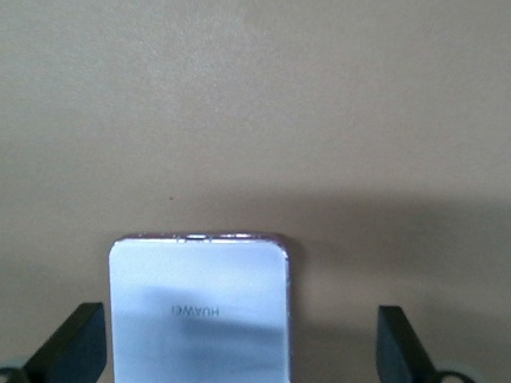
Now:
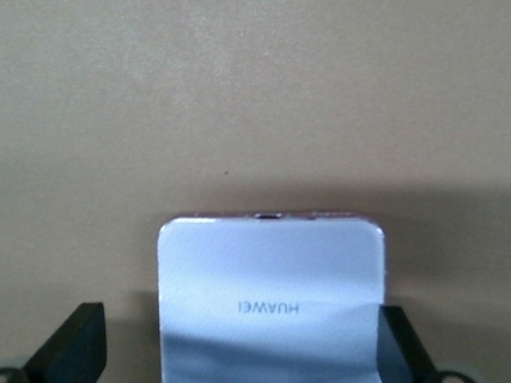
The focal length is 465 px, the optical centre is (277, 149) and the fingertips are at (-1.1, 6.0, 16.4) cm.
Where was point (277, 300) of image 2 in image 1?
[202, 305]
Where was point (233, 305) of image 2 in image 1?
[168, 309]
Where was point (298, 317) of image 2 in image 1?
[218, 319]
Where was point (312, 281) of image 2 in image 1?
[229, 291]
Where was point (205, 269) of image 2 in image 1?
[145, 280]
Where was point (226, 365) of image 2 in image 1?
[163, 356]
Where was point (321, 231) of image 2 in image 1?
[236, 251]
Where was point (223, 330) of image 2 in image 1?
[160, 329]
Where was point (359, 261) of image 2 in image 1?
[266, 275]
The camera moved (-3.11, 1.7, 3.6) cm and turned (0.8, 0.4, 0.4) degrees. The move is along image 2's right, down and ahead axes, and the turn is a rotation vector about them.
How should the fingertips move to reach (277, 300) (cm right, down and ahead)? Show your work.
In image 1: (202, 305)
Lens distortion: small
With the camera's turn undone = (202, 305) rotated by (-0.8, -0.4, -0.4) degrees = (199, 313)
Parallax in x = 199 - 277 = -78 px
Pixels from centre = 199 - 277 = -78 px
Depth = (focal length * move right - pixels from centre * move ahead) / parallax = (465 * (-3.11) - (-78) * 3.6) / (-78) = (-1446.15 - (-280.8)) / (-78) = -1165.35 / (-78) = 14.9 cm
Right of the camera = (x - centre x) * depth / focal length = (277 - 277) * 14.9 / 465 = 0.0 cm
Down from the camera = (y - centre y) * depth / focal length = (300 - 149) * 14.9 / 465 = 4.8 cm
From the fingertips = (right, down, depth) - fingertips = (0.0, 4.8, 14.9) - (-1.1, 6.0, 16.4) = (1.1, -1.2, -1.5) cm
Would the fingertips close on that exact spot? maybe
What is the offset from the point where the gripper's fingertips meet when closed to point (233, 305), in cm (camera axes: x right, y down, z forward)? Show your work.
In image 1: (168, 309)
Lens distortion: small
With the camera's turn undone = (168, 309) rotated by (-0.8, -0.4, -0.4) degrees = (165, 317)
Parallax in x = 165 - 233 = -68 px
Pixels from centre = 165 - 277 = -112 px
Depth = (focal length * move right - pixels from centre * move ahead) / parallax = (465 * (-3.11) - (-112) * 3.6) / (-68) = (-1446.15 - (-403.2)) / (-68) = -1042.95 / (-68) = 15.3 cm
Right of the camera = (x - centre x) * depth / focal length = (233 - 277) * 15.3 / 465 = -1.4 cm
Down from the camera = (y - centre y) * depth / focal length = (305 - 149) * 15.3 / 465 = 5.1 cm
From the fingertips = (right, down, depth) - fingertips = (-1.4, 5.1, 15.3) - (-1.1, 6.0, 16.4) = (-0.3, -0.9, -1.1) cm
Would the fingertips close on that exact spot? yes
